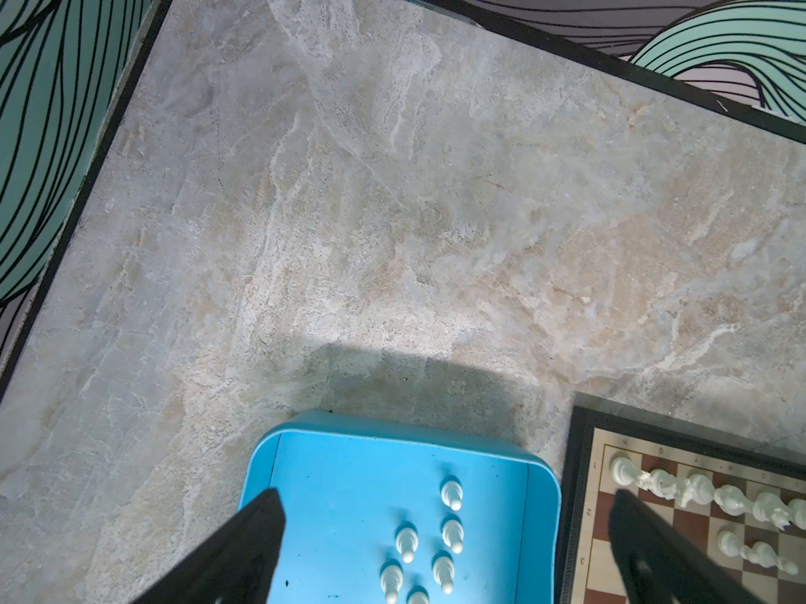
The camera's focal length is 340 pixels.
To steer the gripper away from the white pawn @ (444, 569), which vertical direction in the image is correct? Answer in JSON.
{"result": "up"}
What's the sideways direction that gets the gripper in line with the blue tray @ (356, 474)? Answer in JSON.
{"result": "left"}
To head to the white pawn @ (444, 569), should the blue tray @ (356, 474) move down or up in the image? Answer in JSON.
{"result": "down"}
